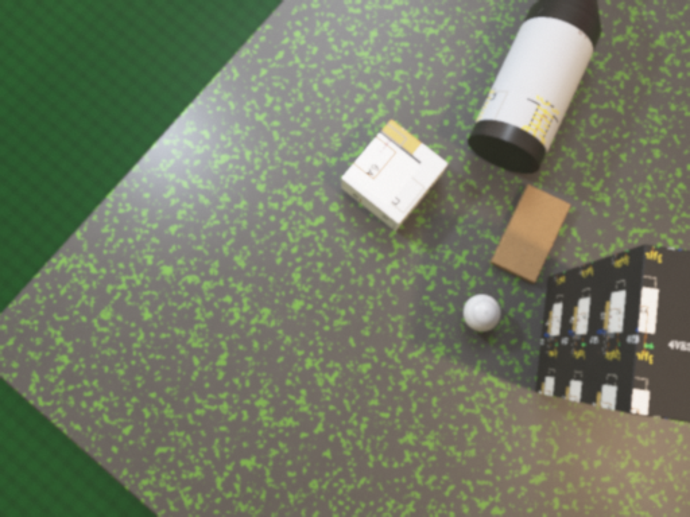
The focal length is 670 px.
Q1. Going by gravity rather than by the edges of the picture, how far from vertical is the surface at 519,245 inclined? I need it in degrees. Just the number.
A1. 90

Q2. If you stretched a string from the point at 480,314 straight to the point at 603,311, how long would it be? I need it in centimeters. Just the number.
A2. 12.3

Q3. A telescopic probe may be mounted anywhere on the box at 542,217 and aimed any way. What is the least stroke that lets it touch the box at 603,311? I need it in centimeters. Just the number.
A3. 1.0

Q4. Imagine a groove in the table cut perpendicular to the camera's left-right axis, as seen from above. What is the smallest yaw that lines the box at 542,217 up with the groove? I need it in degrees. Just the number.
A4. 22

